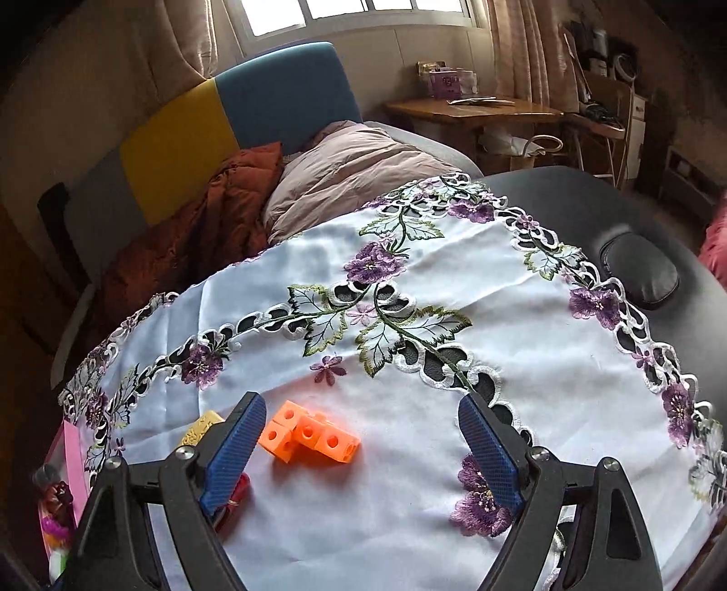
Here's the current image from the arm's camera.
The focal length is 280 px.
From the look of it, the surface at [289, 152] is 69.7 centimetres from the camera.
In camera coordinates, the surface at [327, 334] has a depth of 24.5 centimetres.
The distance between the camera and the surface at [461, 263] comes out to 26.0 centimetres.
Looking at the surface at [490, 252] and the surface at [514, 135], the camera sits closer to the surface at [490, 252].
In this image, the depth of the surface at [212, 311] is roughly 29.9 centimetres.
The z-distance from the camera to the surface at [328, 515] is 14.9 centimetres.
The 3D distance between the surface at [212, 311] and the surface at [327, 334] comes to 15.9 centimetres.
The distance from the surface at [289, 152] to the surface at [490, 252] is 69.3 centimetres.
